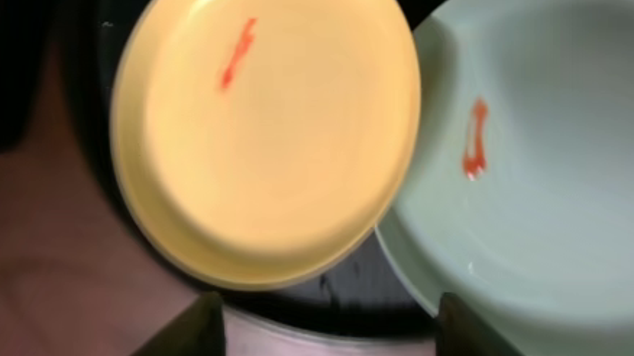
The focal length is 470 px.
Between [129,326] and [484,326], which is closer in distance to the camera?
[484,326]

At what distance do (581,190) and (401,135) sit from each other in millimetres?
90

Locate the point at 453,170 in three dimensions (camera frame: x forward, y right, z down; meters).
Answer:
(0.239, 0.070, -0.004)

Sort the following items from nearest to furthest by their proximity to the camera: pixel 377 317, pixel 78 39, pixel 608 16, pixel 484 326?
pixel 484 326
pixel 608 16
pixel 377 317
pixel 78 39

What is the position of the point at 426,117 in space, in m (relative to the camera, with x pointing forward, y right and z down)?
(0.241, 0.057, -0.031)

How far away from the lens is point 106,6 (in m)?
0.30

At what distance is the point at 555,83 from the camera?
22.1 cm

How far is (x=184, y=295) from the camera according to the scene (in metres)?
0.30

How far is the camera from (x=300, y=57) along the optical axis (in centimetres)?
24.9

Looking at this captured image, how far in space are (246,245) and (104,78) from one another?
0.15 metres

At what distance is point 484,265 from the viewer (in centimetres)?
23.4

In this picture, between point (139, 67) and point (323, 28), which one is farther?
point (139, 67)

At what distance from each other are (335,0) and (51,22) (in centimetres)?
20.9

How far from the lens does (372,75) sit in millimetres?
227

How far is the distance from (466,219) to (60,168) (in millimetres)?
267

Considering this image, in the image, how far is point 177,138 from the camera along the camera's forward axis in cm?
27.8

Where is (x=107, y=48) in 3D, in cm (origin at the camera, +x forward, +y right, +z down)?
(30.2, -13.5, -8.4)

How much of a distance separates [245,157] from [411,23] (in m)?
0.12

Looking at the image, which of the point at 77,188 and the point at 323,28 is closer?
the point at 323,28

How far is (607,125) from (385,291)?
5.51 inches

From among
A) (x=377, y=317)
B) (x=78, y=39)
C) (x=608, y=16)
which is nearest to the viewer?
(x=608, y=16)

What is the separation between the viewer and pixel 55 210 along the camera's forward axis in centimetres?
32.6

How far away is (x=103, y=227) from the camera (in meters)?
0.32
